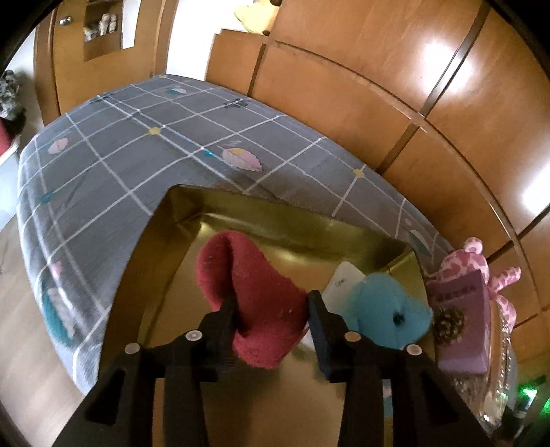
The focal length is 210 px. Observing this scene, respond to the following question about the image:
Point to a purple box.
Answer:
(461, 316)

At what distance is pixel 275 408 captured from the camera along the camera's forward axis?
13.5 cm

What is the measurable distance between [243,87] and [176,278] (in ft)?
1.772

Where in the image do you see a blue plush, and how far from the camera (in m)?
(388,309), 0.129 m

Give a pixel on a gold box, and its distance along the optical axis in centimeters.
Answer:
[268, 213], 20.2 centimeters

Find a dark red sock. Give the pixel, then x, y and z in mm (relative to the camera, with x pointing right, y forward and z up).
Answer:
(254, 295), at (-9, 98, -27)

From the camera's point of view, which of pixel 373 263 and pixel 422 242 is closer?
pixel 373 263

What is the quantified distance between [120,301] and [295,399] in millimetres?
159

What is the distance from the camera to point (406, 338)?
122 mm

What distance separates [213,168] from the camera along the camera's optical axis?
0.266 metres

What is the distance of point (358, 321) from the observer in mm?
131

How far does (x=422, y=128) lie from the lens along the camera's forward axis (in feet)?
0.980

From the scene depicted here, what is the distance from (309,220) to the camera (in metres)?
0.204

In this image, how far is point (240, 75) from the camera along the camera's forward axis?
0.447 meters

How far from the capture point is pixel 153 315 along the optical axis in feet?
0.496

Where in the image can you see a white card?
[343, 285]

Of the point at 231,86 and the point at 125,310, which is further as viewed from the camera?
the point at 231,86

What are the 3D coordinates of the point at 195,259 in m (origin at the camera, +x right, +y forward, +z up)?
(-0.074, 0.191, -0.019)

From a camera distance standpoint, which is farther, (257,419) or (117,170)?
(117,170)

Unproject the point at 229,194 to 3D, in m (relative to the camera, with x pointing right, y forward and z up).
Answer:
(-0.040, 0.189, 0.042)

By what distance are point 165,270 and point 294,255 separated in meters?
0.131

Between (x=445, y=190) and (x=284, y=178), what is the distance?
1.186 feet
